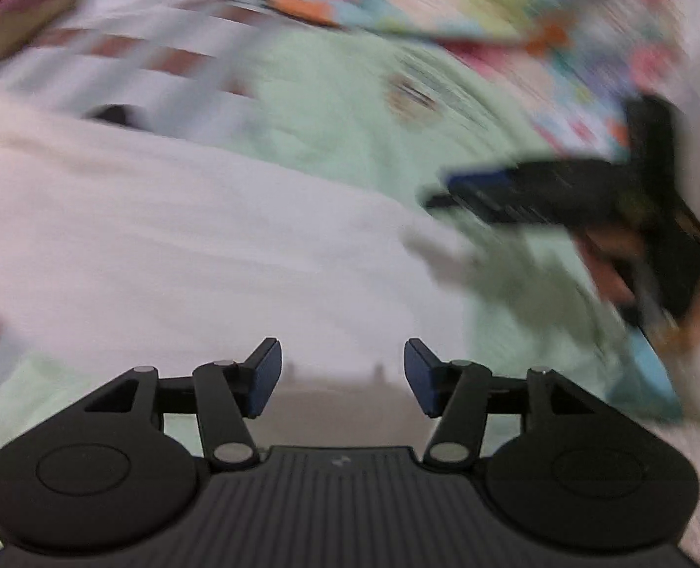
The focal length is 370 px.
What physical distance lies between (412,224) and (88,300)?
12.45 inches

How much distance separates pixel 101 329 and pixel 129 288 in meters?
0.041

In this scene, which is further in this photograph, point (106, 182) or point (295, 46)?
point (295, 46)

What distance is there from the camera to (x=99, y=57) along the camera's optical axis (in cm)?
38.2

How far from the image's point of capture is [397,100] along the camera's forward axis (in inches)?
19.45

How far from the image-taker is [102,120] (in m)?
0.341

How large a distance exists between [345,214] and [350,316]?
101 millimetres

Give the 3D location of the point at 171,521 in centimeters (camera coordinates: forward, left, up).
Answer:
(4.1, 2.5, -3.5)

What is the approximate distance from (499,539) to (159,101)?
0.506 m

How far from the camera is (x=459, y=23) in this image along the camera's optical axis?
54.2 centimetres

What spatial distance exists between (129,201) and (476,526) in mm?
342

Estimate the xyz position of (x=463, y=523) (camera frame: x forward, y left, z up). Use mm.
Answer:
(44, -17, -35)

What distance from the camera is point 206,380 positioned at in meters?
0.095

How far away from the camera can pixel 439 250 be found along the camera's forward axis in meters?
0.378

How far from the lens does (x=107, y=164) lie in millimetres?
289

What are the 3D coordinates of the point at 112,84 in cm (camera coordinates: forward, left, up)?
(36.8, 32.1, 26.6)

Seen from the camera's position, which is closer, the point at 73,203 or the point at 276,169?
the point at 73,203

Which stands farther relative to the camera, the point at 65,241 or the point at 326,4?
the point at 326,4

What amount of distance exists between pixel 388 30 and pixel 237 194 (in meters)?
0.469

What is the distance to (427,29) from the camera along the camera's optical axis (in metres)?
0.547

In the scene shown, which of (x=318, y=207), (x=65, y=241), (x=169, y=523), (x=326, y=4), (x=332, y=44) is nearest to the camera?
(x=169, y=523)

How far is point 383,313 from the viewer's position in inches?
12.91

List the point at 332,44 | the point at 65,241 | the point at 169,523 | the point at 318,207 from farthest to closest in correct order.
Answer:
the point at 332,44
the point at 318,207
the point at 65,241
the point at 169,523
